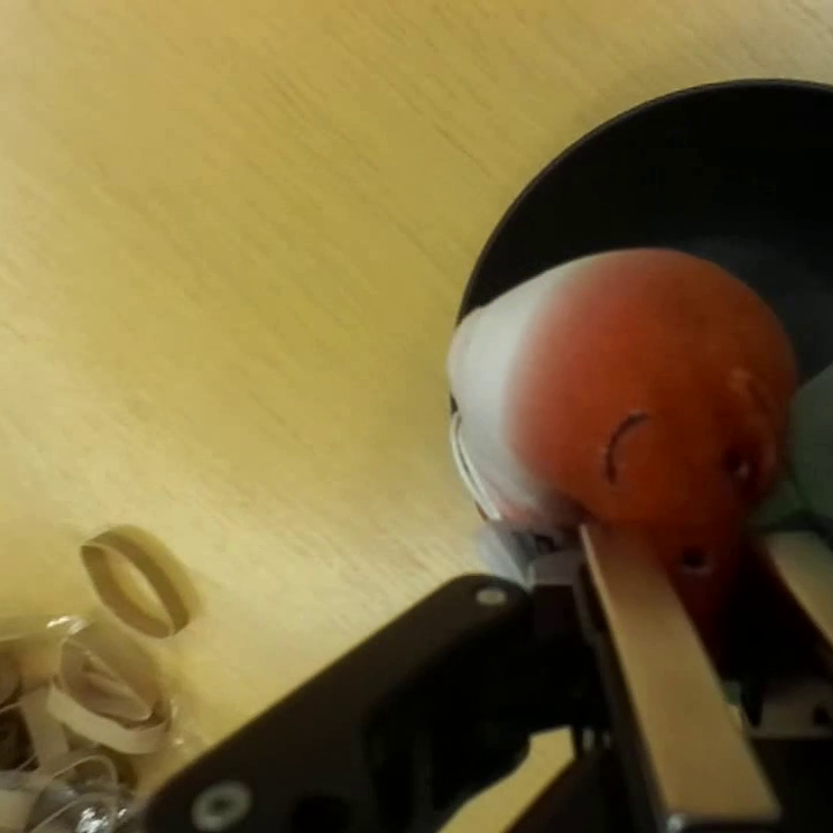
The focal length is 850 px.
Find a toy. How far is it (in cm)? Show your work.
Location: (661, 371)
Opposite edges: (558, 529), (689, 255)
Apparent size = √((689 - 558)² + (529 - 255)²) = 304 px
Real size ≈ 5.0 cm
Depth = focal length · real size / apparent size = 850 · 5.0 / 304 = 14.0 cm
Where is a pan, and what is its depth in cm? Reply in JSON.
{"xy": [798, 186], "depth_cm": 27.5}
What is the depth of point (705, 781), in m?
0.075
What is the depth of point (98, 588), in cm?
37.0
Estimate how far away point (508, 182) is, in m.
0.311
